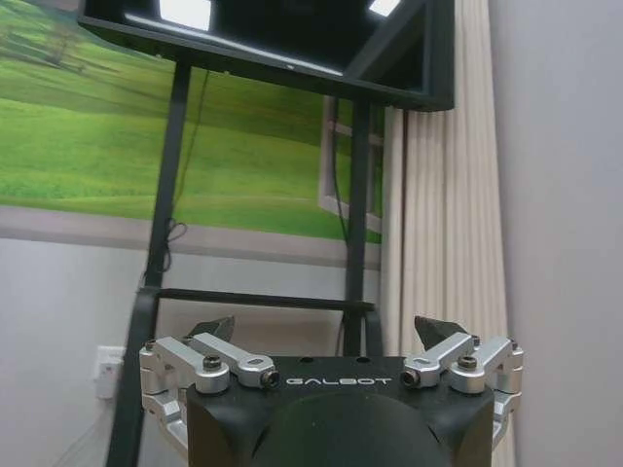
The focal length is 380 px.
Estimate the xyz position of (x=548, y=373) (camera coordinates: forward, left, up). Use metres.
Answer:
(0.993, -0.638, -0.360)

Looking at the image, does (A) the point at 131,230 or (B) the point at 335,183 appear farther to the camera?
(B) the point at 335,183

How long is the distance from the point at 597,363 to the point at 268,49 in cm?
108.7

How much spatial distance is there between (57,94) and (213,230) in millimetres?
568

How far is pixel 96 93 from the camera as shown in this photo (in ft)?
3.524

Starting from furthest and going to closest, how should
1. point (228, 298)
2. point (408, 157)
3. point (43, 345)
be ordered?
point (408, 157) → point (43, 345) → point (228, 298)

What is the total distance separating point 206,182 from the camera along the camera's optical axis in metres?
1.108

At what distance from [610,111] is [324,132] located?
74.3 cm

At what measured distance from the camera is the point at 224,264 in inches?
42.74

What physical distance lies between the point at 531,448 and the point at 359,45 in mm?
1181

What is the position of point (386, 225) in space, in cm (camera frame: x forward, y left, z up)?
(111.8, -23.7, 3.3)

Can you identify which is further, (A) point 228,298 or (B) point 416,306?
(B) point 416,306

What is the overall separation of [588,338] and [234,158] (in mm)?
1038

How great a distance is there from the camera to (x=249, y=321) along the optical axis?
3.533 feet

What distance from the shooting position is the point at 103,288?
1.001 meters

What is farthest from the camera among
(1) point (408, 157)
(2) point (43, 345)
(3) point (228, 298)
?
(1) point (408, 157)

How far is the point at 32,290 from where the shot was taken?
3.156 ft

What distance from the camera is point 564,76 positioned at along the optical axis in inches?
40.61

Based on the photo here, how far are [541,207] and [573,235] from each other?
127 millimetres

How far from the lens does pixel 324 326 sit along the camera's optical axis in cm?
112.7

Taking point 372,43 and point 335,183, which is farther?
point 335,183

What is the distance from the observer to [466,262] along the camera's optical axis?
1102 millimetres

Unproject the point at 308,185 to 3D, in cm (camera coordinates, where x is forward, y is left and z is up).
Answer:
(118.0, -0.6, 15.8)
